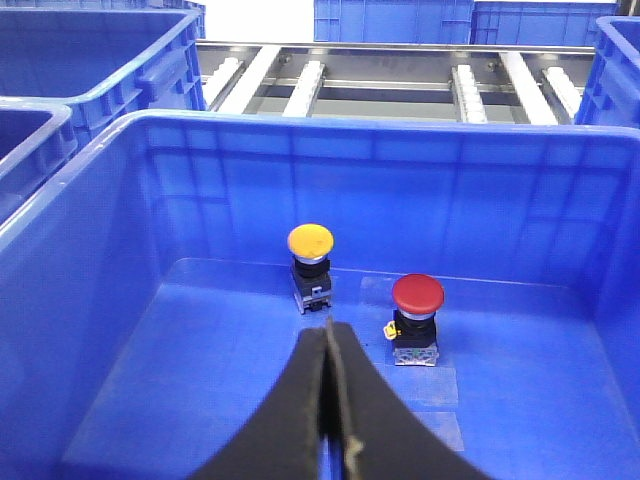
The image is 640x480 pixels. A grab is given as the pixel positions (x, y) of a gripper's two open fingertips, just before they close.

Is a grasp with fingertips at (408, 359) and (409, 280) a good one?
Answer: Yes

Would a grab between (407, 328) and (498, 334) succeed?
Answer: No

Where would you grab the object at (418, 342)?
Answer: [[377, 311], [453, 324]]

